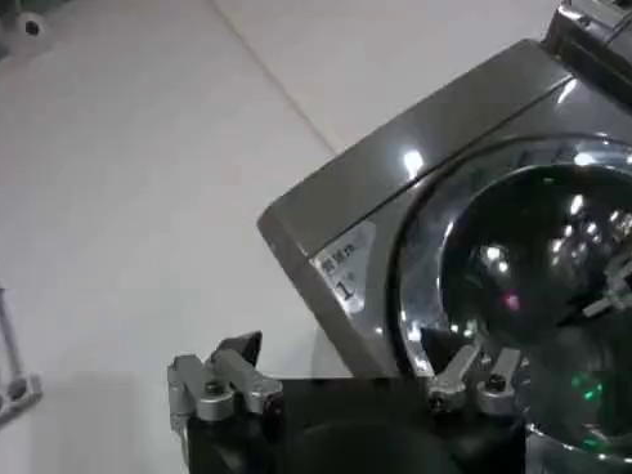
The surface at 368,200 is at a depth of 72 cm.
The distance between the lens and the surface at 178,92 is 184 cm.
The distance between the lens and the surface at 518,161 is 70 cm.
